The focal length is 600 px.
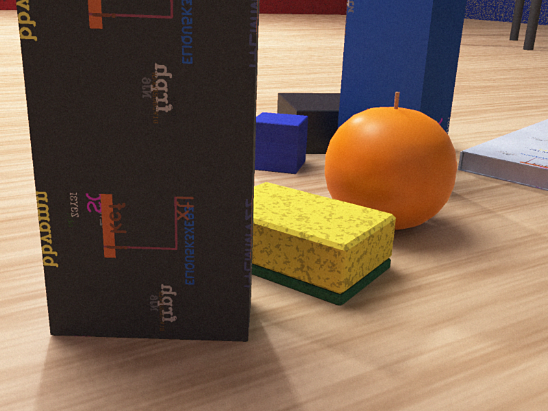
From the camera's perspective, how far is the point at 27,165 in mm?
490

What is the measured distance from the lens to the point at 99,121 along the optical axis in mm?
226

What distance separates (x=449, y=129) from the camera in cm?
67.9

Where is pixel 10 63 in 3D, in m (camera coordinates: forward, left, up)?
(1.058, 0.462, 0.249)

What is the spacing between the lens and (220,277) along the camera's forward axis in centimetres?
24.8

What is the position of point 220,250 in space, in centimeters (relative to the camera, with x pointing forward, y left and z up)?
(24.4, 2.2, -1.8)

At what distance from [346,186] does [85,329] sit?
0.17 m

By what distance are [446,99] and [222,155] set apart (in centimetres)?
27.4

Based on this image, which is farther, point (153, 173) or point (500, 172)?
point (500, 172)

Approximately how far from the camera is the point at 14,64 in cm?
105.2

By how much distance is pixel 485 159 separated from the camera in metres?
0.51

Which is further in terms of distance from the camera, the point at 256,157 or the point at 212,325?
the point at 256,157

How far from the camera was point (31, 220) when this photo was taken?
38.0 cm

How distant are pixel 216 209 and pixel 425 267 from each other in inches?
5.89

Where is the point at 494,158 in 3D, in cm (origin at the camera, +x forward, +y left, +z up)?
(50.1, -18.3, 3.9)

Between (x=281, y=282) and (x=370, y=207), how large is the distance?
0.08 m

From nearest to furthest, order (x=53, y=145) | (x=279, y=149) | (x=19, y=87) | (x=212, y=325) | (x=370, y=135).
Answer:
(x=53, y=145) → (x=212, y=325) → (x=370, y=135) → (x=279, y=149) → (x=19, y=87)

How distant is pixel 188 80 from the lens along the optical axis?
22.1cm

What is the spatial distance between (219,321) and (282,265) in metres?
0.06

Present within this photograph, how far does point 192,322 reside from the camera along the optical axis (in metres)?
0.26

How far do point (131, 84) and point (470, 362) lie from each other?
176 millimetres

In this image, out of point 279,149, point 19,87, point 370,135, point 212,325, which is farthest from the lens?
point 19,87

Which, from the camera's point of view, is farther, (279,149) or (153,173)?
(279,149)
